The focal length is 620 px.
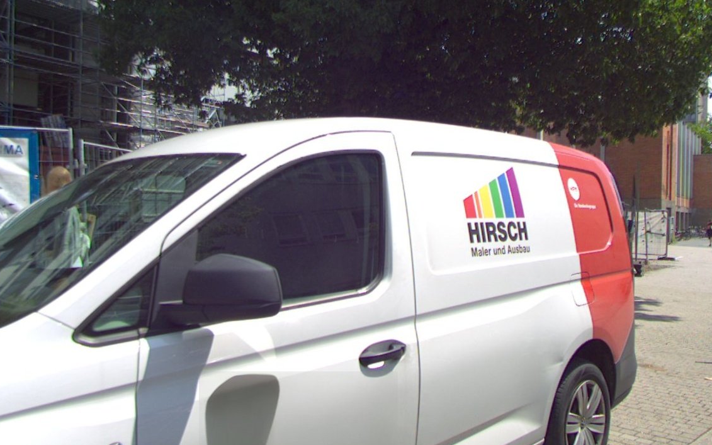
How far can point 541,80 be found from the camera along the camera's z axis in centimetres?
1613

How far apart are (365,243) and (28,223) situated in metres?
1.56

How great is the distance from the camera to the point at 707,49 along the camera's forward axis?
54.2 ft

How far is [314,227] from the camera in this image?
2399 mm

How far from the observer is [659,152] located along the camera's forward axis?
44.4 meters

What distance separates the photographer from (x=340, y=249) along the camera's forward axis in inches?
105

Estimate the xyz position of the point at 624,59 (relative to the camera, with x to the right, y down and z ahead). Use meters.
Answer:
(6.96, -4.08, 16.37)

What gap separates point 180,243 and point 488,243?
168 centimetres

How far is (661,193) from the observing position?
44.4m

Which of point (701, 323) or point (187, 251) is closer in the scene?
point (187, 251)

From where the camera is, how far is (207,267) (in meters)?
3.29

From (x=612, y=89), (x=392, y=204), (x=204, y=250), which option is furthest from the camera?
(x=612, y=89)

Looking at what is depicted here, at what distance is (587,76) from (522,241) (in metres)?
14.0

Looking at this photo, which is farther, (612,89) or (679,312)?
(612,89)

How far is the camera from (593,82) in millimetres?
16279

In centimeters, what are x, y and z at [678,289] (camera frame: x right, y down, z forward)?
(643, 127, 1274)

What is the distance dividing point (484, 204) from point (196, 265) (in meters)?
1.61

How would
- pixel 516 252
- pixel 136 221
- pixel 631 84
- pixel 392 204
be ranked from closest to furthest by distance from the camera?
pixel 136 221 → pixel 392 204 → pixel 516 252 → pixel 631 84

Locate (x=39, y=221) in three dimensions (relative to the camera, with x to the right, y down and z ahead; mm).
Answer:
(-1465, -5, 2841)

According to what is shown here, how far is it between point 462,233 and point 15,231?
200cm

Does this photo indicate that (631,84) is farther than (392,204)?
Yes

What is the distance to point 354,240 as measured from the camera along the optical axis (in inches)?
102

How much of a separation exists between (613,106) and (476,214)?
15.0 metres
